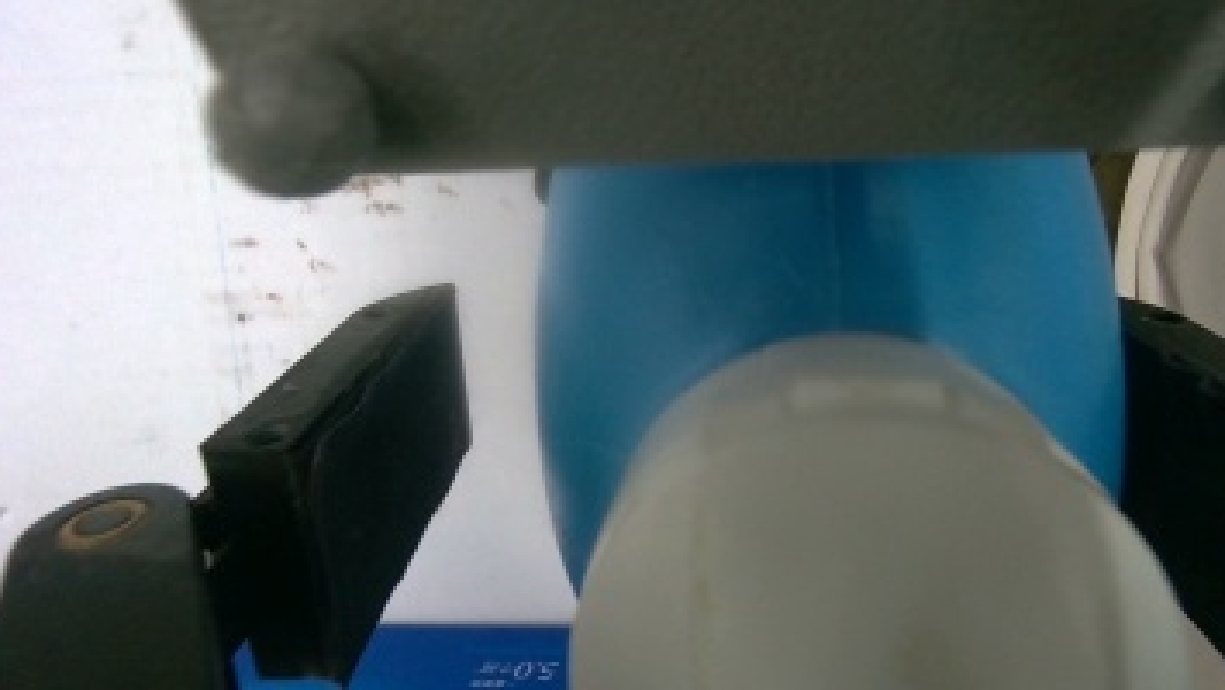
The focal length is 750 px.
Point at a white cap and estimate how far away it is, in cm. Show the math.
Position in the image: (864, 539)
Endpoints: (612, 512), (1116, 512)
Size in the image = 1116 - 612 = 504 px
Physical size ≈ 3.8 cm
Distance from the camera = focal length × physical size / size in the image = 750 × 3.8 / 504 = 5.7 cm
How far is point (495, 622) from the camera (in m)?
0.339
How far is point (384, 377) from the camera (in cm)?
8.3
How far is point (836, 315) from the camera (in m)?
0.073
